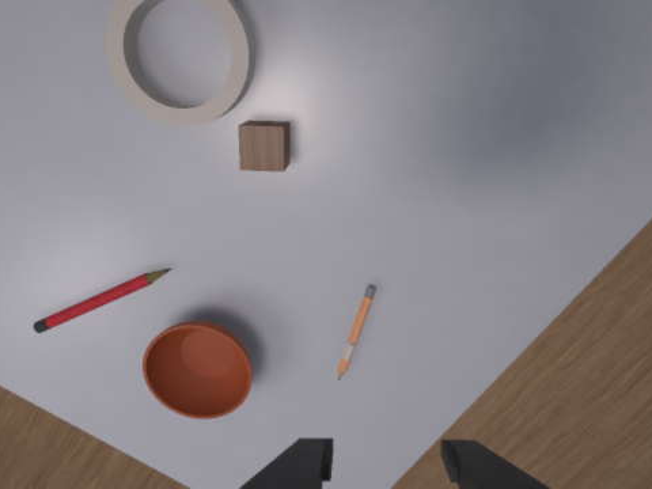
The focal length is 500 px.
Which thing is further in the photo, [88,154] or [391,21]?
[88,154]

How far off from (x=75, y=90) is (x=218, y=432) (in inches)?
13.05

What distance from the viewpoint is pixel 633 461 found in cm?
144.7

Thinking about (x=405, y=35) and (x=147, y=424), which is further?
(x=147, y=424)

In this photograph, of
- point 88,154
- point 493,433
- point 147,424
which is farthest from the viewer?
point 493,433

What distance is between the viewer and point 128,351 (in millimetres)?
471

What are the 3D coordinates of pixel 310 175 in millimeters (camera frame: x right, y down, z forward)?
(-12, -55, 402)

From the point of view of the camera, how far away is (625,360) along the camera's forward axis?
1.338 meters

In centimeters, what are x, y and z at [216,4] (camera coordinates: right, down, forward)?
(-7.4, -16.2, 34.2)

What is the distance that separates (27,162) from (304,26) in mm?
249

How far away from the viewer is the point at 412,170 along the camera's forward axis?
0.394m

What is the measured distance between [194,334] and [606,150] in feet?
1.227

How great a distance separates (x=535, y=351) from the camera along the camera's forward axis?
1.347 m

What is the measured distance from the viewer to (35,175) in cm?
41.9

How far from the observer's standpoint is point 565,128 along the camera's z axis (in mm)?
375

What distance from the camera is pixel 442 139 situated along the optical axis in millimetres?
384

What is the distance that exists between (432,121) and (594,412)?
4.430 ft

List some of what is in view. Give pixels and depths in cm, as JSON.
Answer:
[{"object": "bowl", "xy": [198, 370], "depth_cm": 46.8}, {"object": "cube", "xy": [264, 146], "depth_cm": 36.4}, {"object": "pen", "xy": [98, 300], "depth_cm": 44.2}, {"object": "pencil", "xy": [356, 329], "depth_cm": 43.7}]
